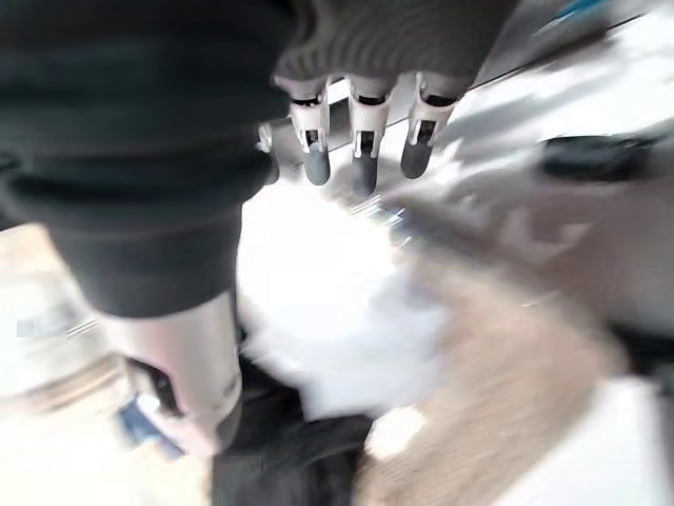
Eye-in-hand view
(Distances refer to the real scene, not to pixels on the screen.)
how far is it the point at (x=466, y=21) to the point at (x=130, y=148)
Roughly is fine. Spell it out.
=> Seven centimetres.
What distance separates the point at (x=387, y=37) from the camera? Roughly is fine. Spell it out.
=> Seven centimetres.
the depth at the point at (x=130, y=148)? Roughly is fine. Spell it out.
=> Five centimetres.
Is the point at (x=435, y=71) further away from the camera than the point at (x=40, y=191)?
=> Yes.
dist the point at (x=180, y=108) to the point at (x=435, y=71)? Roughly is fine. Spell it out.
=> Six centimetres.
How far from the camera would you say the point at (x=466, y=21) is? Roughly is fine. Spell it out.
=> Seven centimetres.
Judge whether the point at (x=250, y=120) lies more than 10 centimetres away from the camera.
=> No.
